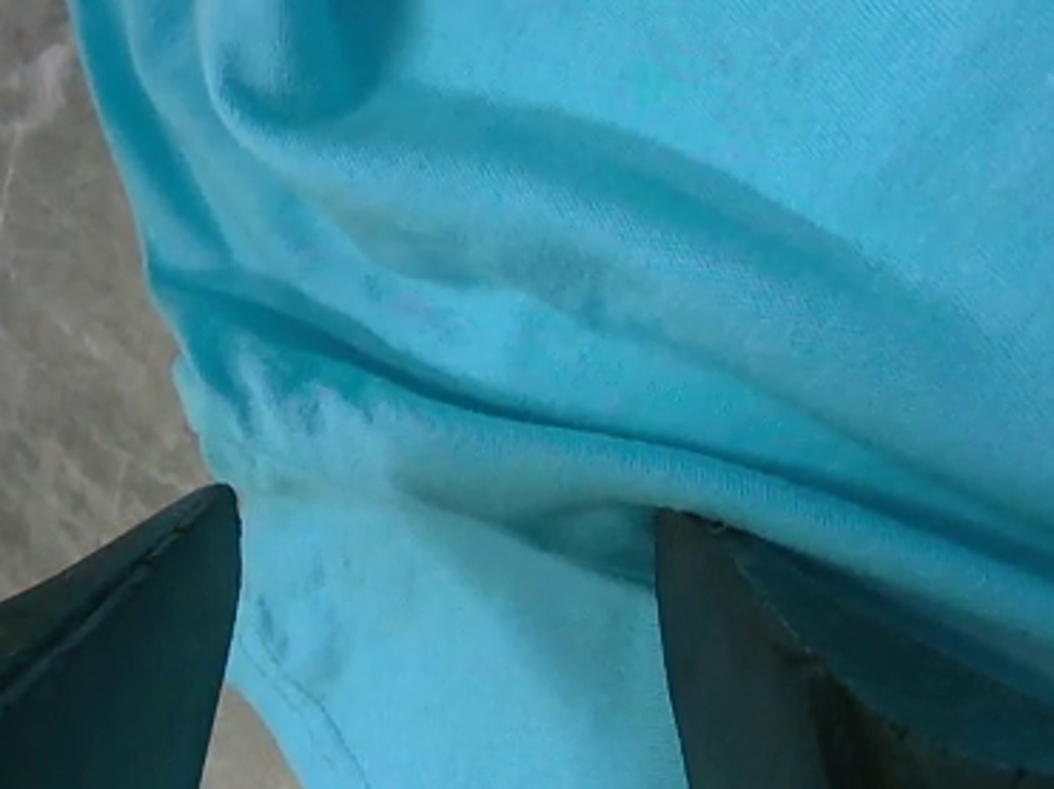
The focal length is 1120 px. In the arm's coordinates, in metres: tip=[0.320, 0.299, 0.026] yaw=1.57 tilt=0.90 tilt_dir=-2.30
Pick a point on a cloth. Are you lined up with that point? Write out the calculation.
Cloth: at (810, 123)
Going straight down, the gripper lands at: (509, 487)
Error right in the image: about 0.037 m
Error up in the image: about 0.052 m
Image right, in the arm's axes = (cos(yaw), sin(yaw)) = (cos(1.57), sin(1.57)) = (0.001, 1.000)
Image up, in the arm's axes = (-sin(yaw), cos(yaw)) = (-1.000, 0.001)
Move = error right * image right + error up * image up = 0.037 * (0.001, 1.000) + 0.052 * (-1.000, 0.001) = (-0.052, 0.037) m
New position = tip + move = (0.320, 0.299) + (-0.052, 0.037) = (0.268, 0.336) m
Distance to move = sqrt((-0.052)^2 + 0.037^2) = 0.064 m
Lined up (within 0.02 m)? 0.064 >= 0.02, so no
